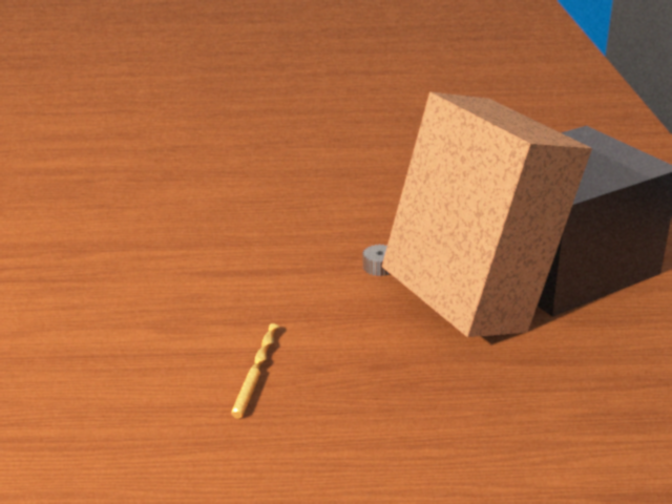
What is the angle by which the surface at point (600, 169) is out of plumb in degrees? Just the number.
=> 90
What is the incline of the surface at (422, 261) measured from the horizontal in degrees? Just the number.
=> 73
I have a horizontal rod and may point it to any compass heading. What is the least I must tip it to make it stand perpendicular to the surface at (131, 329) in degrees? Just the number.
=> 90
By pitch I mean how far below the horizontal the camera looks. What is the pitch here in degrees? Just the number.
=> 31
